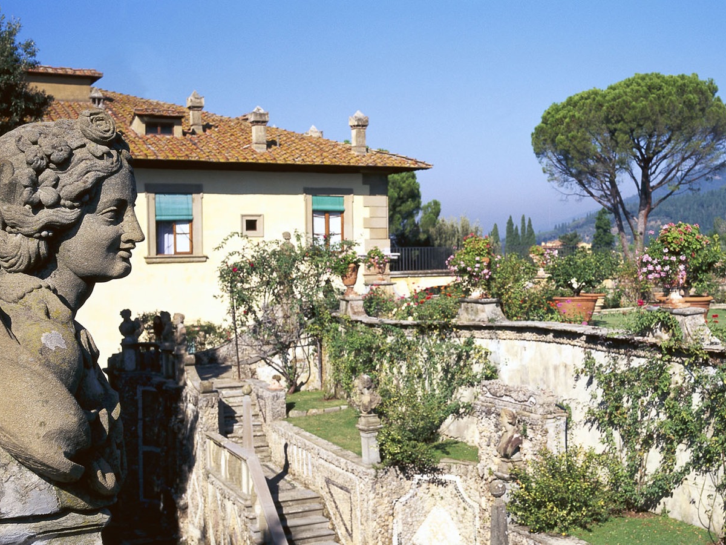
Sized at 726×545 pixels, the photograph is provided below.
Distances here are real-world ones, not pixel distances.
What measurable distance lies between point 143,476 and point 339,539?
4.19 meters

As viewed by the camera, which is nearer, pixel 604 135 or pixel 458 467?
pixel 458 467

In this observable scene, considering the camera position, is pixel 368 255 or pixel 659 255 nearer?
pixel 659 255

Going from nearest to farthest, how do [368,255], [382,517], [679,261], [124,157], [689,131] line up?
[124,157], [382,517], [679,261], [368,255], [689,131]

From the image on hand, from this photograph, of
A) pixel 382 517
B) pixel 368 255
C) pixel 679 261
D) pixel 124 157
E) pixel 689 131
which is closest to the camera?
pixel 124 157

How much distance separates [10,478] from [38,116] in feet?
42.8

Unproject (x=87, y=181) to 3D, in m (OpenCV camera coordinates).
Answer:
(-0.91, -0.30, 2.64)

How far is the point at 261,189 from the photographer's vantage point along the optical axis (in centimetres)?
2129

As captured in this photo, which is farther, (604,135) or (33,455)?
(604,135)

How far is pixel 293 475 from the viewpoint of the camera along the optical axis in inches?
525

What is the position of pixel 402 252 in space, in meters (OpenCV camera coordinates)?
(1.27, -0.66, 25.65)

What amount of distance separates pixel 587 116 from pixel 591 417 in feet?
97.5

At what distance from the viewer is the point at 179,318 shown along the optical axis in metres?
14.5

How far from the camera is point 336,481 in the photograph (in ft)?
39.5

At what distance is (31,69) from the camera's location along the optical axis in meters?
22.4

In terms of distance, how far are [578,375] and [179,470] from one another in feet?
22.3

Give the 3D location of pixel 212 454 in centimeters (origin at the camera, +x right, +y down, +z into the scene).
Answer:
(-226, 274, 1198)

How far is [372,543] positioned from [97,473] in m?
9.51

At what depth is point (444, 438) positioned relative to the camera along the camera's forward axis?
13.5 meters

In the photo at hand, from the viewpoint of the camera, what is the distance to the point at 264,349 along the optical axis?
17.4 metres

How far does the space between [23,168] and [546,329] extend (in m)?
9.98

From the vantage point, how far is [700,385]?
31.1 feet

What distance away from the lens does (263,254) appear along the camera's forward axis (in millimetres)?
17209
